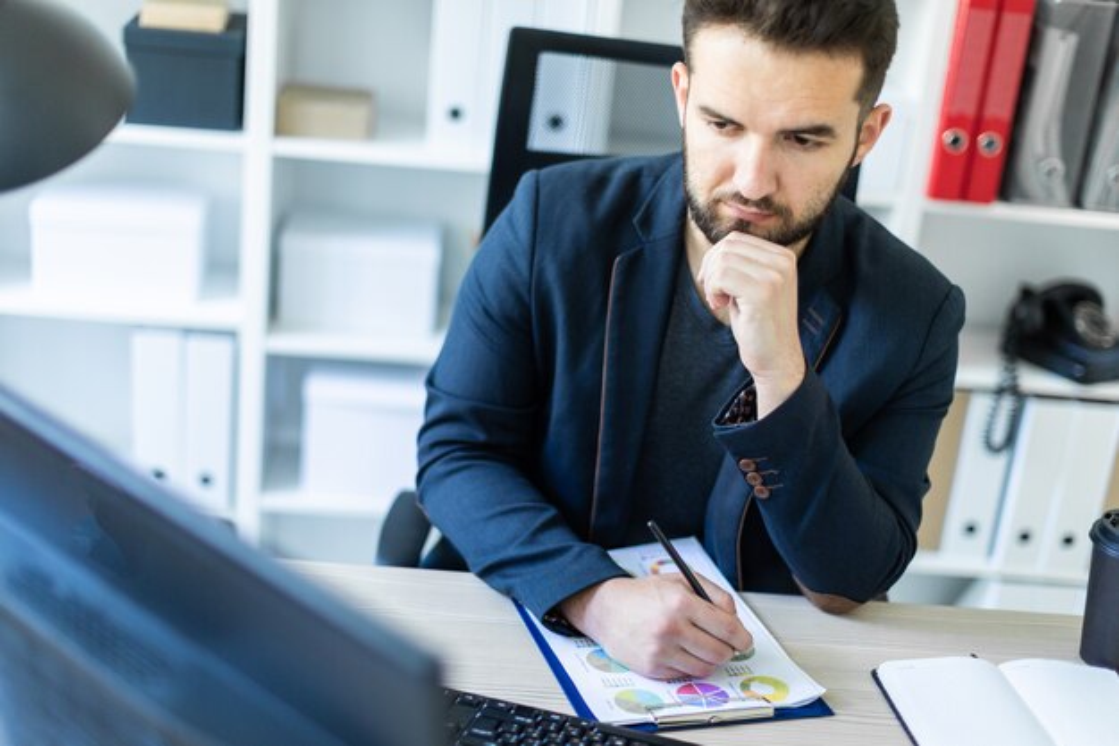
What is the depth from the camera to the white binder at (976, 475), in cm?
260.0
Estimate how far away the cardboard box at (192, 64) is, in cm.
233.2
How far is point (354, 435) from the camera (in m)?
2.521
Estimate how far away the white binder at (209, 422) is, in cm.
249.4
